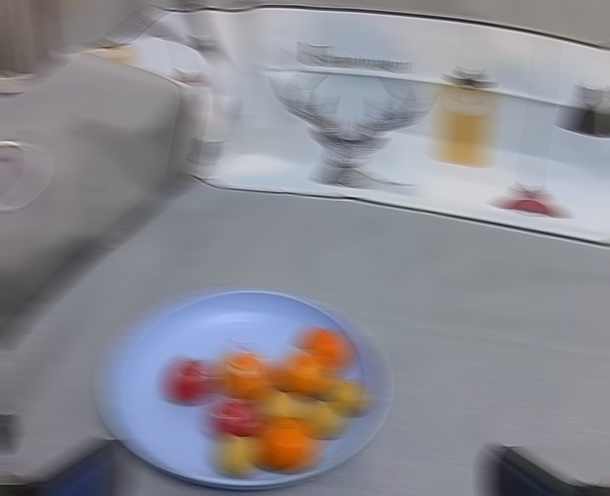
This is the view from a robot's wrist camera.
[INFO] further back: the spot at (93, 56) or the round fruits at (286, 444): The spot at (93, 56).
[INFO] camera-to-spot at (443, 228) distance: 62.5 centimeters.
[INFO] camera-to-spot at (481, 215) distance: 65.2 centimeters.
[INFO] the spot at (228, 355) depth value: 38.3 centimeters.
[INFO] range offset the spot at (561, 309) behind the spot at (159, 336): 6.5 centimeters.
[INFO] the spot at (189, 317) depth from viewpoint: 45.0 centimeters.
